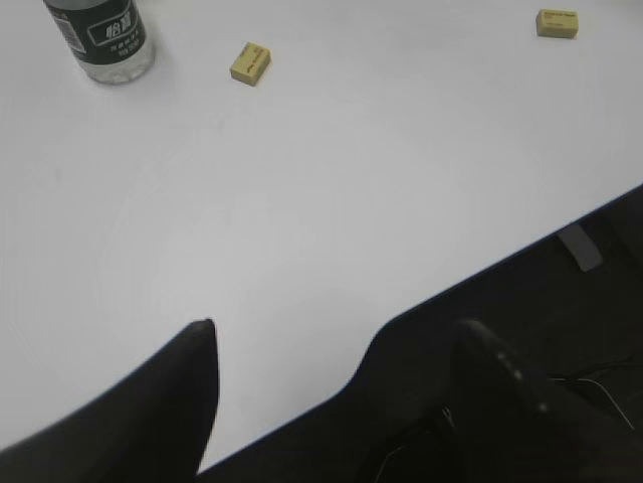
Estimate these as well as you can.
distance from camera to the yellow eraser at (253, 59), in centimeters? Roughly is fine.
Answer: 40 cm.
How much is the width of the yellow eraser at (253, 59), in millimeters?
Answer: 23 mm.
